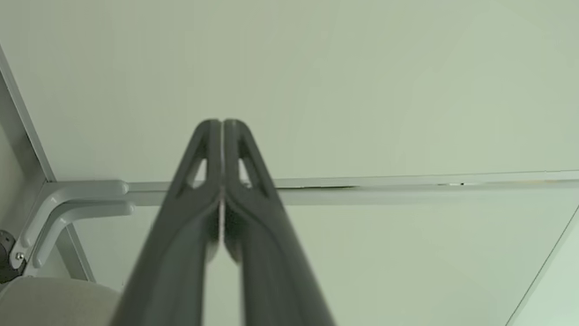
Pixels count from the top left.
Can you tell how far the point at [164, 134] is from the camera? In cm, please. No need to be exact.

Around 81 cm.

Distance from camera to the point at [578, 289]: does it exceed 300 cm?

no

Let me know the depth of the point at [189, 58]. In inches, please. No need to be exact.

The point at [189, 58] sits about 28 in away.

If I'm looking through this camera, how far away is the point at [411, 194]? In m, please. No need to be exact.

0.96 m.

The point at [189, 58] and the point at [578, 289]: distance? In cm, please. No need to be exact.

Around 114 cm.

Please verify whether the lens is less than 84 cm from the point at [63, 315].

yes

